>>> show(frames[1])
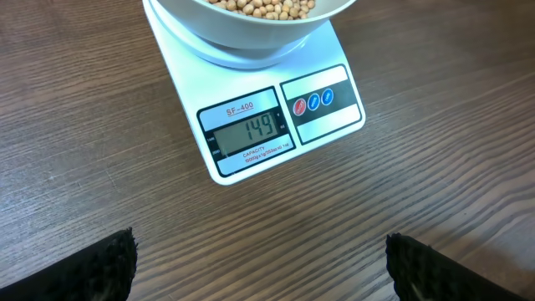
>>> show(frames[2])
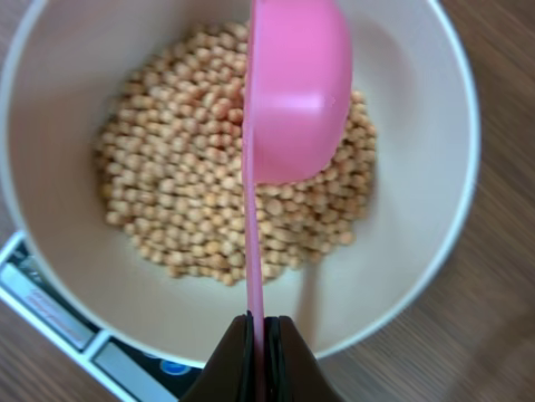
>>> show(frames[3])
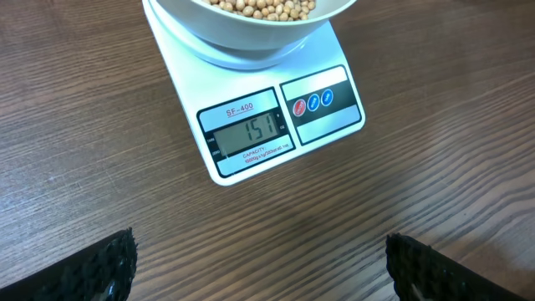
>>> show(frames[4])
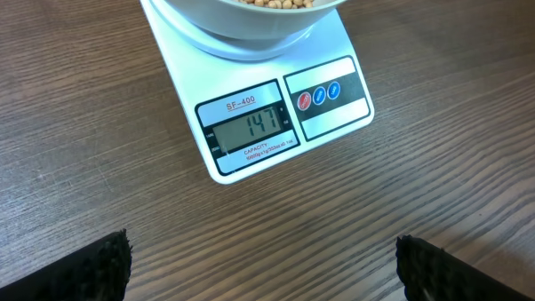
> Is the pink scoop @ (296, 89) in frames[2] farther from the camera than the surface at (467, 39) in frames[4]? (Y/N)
N
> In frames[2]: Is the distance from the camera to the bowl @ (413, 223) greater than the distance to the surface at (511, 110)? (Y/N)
N
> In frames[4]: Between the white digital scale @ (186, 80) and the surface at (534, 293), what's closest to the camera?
The white digital scale @ (186, 80)
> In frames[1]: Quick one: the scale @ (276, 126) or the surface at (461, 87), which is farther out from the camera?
The surface at (461, 87)
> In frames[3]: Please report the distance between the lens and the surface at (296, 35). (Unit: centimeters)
16.7 cm
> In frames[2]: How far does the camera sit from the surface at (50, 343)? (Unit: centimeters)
21.6 cm
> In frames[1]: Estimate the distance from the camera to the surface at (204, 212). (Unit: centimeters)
21.6 cm
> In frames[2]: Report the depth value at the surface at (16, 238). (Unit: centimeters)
20.3 cm
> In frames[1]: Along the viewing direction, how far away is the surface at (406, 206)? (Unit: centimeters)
26.6 cm
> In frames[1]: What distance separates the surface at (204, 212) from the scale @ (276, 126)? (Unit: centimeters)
9.1 cm
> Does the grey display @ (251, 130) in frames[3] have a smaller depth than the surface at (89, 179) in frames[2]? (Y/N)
N
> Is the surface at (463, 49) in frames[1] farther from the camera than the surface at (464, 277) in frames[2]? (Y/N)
Y
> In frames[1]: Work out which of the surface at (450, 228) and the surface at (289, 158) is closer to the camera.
The surface at (289, 158)
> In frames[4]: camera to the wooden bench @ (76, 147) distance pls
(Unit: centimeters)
20.2 cm
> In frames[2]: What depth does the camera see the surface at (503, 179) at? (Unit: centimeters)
23.5 cm
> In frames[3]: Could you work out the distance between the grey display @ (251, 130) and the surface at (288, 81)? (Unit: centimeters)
5.3 cm
